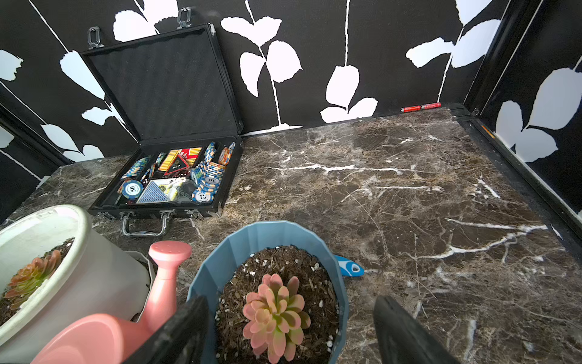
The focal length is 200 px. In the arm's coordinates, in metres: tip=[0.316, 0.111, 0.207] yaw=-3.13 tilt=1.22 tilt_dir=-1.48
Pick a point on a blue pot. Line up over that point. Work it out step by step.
Blue pot: pixel (207, 274)
Where the gripper would land: (315, 343)
Error right in the image ≈ -0.095 m
Error up in the image ≈ 0.048 m
Image right, in the arm's axes = (cos(yaw), sin(yaw)) = (cos(-3.13), sin(-3.13)) = (-1.000, -0.012)
Image up, in the arm's axes = (-sin(yaw), cos(yaw)) = (0.012, -1.000)
Move = error right · image right + error up · image up = -0.095 · (-1.000, -0.012) + 0.048 · (0.012, -1.000) = (0.096, -0.047) m
New position = tip + move = (0.316, 0.111) + (0.096, -0.047) = (0.412, 0.064) m
Distance to move = √(0.096² + (-0.047)²) = 0.107 m
Already lined up (within 0.02 m)? 0.107 ≥ 0.02, so no
